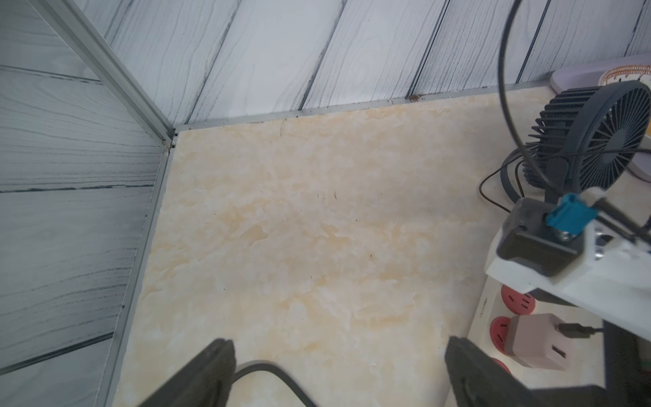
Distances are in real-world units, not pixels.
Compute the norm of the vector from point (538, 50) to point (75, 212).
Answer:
Around 793 millimetres, point to point.
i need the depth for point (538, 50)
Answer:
Looks like 431 millimetres.
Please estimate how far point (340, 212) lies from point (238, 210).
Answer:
Looks like 159 millimetres.
